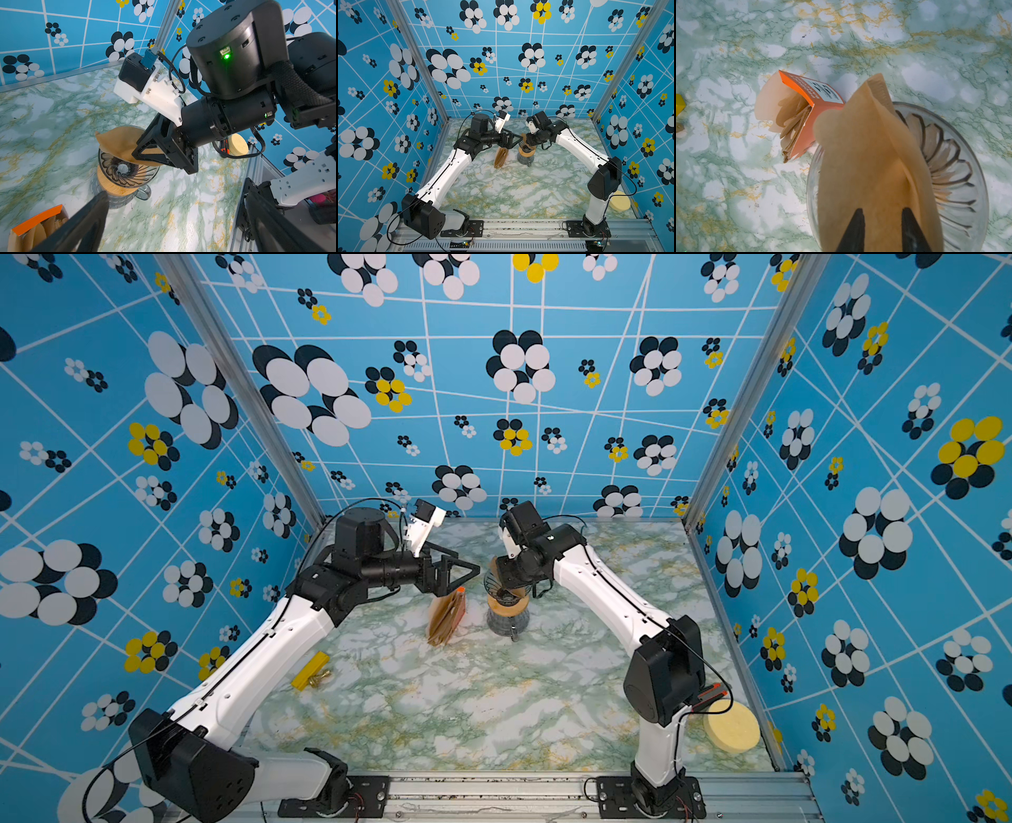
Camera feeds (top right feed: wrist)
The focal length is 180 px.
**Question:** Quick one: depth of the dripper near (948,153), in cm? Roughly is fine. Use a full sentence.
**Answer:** Along the camera's viewing axis, the dripper near (948,153) is 10cm out.

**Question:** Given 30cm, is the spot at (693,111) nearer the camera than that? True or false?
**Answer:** False

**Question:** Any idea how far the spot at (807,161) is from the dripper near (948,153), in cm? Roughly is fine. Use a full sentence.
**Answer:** A straight line from the spot at (807,161) to the dripper near (948,153) would be 26cm long.

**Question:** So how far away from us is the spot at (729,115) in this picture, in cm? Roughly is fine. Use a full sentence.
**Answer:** The camera sees the spot at (729,115) at a depth of 40cm.

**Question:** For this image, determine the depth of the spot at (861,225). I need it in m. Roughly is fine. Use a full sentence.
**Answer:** In camera coordinates, the spot at (861,225) has a depth of 0.08m.

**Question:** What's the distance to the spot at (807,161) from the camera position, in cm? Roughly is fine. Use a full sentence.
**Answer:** The range from the camera to the spot at (807,161) is 33cm.

